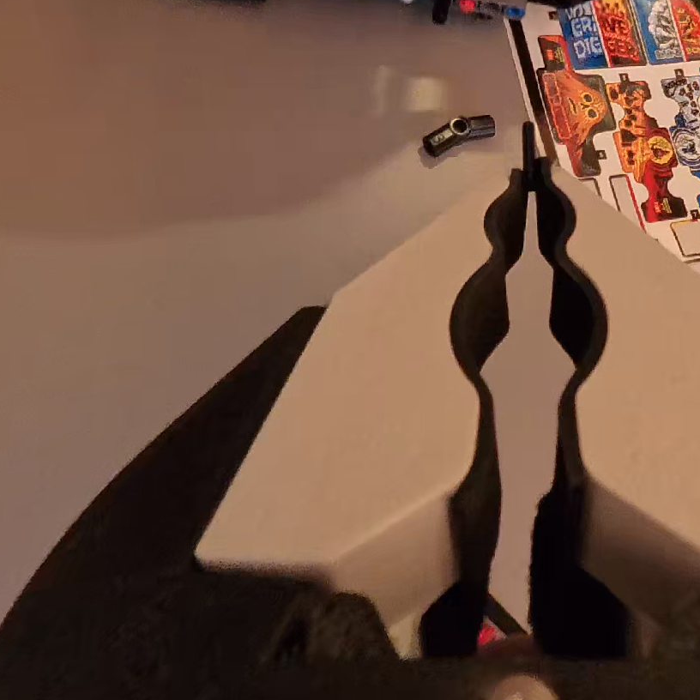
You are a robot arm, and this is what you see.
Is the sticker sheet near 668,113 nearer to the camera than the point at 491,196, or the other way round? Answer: point at 491,196
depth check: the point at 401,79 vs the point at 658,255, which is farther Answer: point at 401,79
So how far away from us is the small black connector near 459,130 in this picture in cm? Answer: 21.6
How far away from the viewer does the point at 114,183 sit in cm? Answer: 21.1
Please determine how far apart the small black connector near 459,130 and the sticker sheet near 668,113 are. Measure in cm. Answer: 8.4
